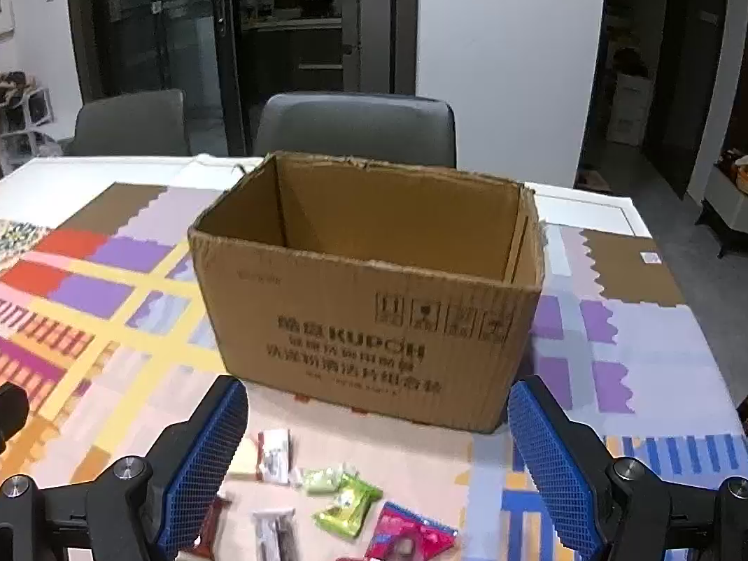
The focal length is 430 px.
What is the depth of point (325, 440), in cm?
31.4
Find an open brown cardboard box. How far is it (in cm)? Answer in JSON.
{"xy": [371, 327], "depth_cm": 26.9}
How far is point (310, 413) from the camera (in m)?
0.334
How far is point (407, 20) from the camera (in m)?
1.229
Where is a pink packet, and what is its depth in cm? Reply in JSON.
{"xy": [399, 550], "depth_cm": 21.8}
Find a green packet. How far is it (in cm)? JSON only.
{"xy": [346, 504], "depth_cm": 25.7}
